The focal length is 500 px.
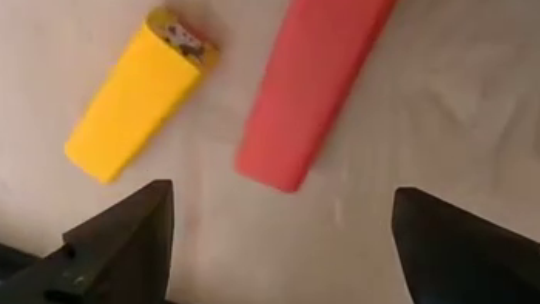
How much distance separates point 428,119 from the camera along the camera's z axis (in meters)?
0.162

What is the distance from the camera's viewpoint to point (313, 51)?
14.0cm

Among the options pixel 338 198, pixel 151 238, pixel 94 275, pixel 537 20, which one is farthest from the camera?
pixel 338 198

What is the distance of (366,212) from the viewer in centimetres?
19.2

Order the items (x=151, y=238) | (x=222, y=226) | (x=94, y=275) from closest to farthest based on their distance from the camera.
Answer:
(x=94, y=275) → (x=151, y=238) → (x=222, y=226)

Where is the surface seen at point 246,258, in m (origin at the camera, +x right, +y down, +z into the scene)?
(-0.011, 0.048, 0.228)

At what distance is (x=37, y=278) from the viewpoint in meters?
0.066

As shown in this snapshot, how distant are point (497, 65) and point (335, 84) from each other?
4.7 cm

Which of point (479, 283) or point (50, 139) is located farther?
point (50, 139)

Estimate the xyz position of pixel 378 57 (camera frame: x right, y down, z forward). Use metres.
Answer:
(0.033, -0.029, 0.152)

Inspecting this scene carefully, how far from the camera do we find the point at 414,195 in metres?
0.104

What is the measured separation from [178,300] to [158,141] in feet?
0.348

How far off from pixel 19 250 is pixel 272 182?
17.5cm

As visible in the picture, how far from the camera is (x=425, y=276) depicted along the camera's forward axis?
0.094 m

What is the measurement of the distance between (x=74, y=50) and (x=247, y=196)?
3.42 inches

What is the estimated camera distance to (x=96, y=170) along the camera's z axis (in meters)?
0.202

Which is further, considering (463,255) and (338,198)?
(338,198)

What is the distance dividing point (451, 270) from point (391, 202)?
0.335ft

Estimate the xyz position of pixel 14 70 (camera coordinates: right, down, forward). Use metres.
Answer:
(-0.101, -0.032, 0.192)

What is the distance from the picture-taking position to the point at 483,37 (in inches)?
5.55

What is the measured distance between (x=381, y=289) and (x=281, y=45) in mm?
125

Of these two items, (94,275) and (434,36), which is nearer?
(94,275)

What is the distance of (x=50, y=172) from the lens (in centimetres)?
22.5
